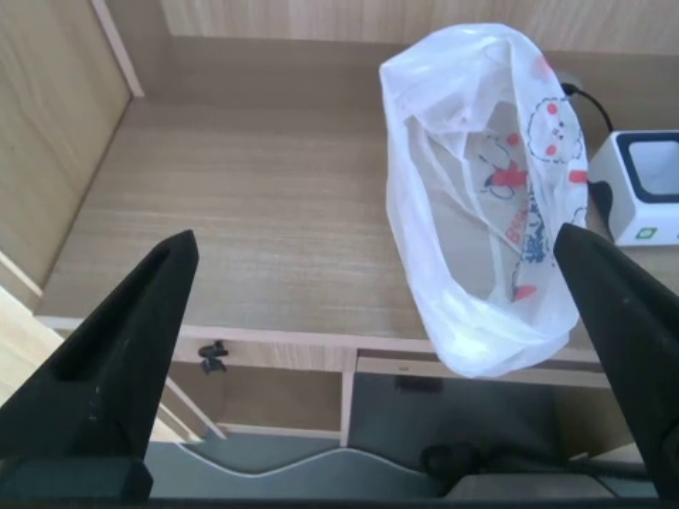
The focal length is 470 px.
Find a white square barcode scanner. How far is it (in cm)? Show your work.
Location: (657, 195)
Edge pixels: (655, 132), (658, 245)
Size in pixels = sqrt((658 - 655)^2 + (245 - 132)^2) = 113 px
Actual size: about 12.1 cm
Distance from the camera = focal length * actual size / size in pixels = 470 * 12.1 / 113 = 50.3 cm
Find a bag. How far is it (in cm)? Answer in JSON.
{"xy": [487, 147], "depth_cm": 56.9}
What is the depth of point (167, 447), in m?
1.058
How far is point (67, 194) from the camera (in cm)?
50.8
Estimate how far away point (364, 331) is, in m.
0.445
